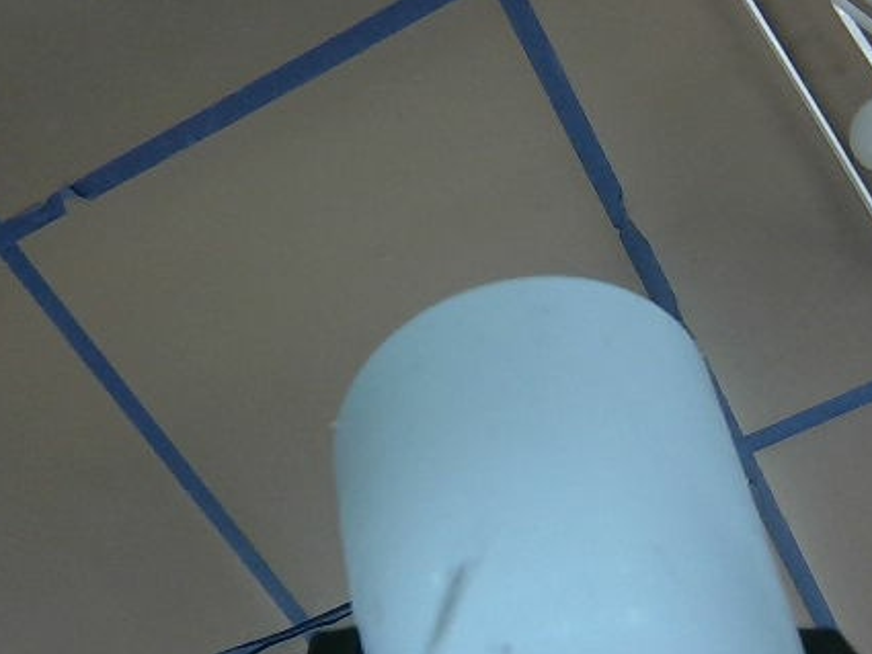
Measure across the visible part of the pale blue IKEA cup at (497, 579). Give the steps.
True size ≈ 6.0 cm
Edges: (351, 605), (763, 534)
Size in pixels = √((763 − 351)² + (605 − 534)²) = 418 px
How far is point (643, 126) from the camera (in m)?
0.377
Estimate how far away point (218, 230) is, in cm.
40.1
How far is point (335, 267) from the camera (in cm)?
40.7
